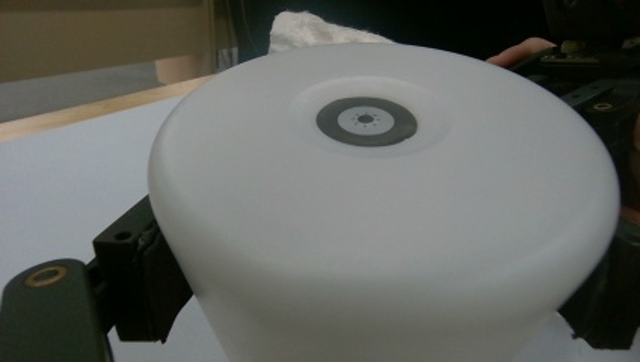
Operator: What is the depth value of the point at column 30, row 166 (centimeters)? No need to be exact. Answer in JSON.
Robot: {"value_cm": 27}
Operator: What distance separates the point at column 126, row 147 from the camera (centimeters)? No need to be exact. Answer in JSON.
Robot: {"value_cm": 32}
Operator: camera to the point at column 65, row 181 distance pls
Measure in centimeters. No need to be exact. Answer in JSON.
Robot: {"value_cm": 26}
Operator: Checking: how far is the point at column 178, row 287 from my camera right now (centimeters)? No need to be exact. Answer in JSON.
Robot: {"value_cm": 8}
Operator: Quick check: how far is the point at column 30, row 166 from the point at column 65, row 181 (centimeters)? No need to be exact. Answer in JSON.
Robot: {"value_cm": 4}
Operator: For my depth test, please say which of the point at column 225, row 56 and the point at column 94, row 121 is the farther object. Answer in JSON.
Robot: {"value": "point at column 225, row 56"}
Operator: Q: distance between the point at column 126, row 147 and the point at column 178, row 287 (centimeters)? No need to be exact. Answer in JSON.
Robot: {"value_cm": 28}
